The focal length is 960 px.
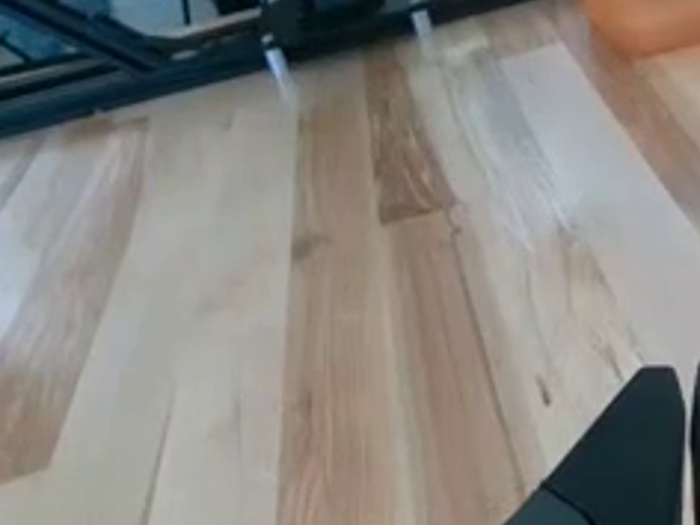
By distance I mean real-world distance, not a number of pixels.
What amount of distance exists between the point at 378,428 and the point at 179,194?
0.905 ft

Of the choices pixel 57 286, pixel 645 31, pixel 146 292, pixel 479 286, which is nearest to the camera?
pixel 479 286

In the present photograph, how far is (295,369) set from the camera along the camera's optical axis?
39.2cm

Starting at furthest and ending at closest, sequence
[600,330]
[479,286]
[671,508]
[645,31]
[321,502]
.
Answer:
[645,31] → [479,286] → [600,330] → [321,502] → [671,508]

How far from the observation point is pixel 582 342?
0.346 m

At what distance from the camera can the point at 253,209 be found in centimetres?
53.3

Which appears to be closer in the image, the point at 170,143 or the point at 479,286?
the point at 479,286

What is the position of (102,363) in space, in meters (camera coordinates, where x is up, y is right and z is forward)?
(-0.042, -0.100, 0.444)

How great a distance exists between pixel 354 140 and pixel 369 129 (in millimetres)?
17

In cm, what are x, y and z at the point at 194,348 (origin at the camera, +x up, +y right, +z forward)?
(-3.6, -6.1, 42.9)

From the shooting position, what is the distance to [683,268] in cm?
36.5

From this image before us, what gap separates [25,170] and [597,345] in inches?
18.28

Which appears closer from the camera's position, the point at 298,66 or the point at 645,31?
the point at 645,31

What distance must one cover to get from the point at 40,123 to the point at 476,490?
0.548 metres

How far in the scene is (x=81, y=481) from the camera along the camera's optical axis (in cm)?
37.6

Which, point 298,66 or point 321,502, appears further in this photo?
point 298,66

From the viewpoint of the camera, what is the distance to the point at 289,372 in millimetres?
392

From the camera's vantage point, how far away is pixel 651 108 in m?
0.497

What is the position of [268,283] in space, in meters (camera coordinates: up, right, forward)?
(-0.009, -0.034, 0.458)

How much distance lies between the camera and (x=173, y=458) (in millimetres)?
370

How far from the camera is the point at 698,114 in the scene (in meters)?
0.473

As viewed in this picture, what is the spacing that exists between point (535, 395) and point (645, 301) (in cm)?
6.2

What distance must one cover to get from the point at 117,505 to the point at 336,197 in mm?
210
